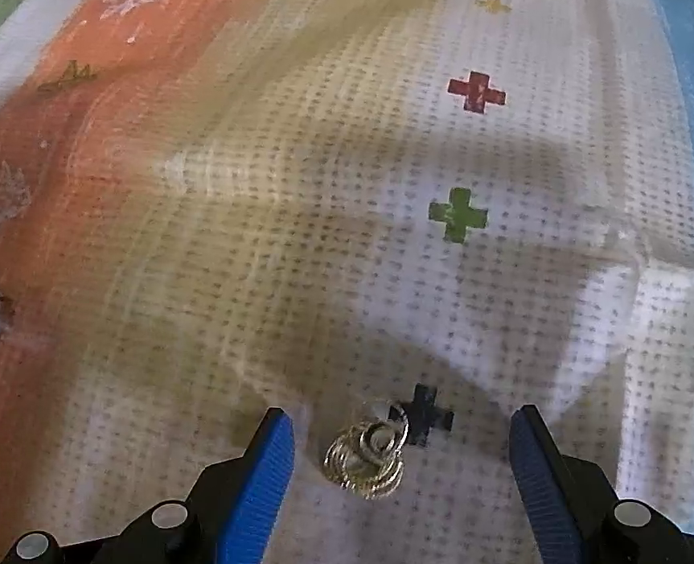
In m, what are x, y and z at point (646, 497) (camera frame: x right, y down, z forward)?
(0.076, 0.055, 0.101)

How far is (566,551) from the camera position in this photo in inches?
2.65

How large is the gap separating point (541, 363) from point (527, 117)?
0.087 m

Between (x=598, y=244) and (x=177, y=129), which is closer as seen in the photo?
(x=598, y=244)

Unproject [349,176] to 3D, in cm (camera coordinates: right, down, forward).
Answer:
(0.0, -3.2, 14.9)

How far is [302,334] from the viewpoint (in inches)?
5.24

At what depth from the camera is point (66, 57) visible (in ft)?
0.679

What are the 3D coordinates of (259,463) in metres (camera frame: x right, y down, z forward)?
(-0.018, 0.036, 0.093)

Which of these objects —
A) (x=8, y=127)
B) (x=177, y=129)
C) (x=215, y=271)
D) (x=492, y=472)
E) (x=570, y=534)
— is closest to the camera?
(x=570, y=534)

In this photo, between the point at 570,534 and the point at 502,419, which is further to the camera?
the point at 502,419

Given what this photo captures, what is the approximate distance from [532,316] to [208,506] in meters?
0.092

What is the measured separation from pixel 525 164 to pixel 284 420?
10.5cm

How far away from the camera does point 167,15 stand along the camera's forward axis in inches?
8.23

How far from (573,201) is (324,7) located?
138mm

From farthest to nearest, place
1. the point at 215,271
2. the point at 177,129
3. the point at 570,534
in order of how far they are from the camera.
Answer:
1. the point at 177,129
2. the point at 215,271
3. the point at 570,534

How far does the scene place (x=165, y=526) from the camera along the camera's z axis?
0.239 ft

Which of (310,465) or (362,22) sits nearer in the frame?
(310,465)

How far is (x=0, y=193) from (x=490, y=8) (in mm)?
226

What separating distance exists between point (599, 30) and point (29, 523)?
28.7 centimetres

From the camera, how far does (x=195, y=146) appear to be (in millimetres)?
164

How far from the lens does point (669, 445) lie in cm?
10.5

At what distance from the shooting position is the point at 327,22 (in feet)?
0.621

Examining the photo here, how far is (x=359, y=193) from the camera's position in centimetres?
14.7
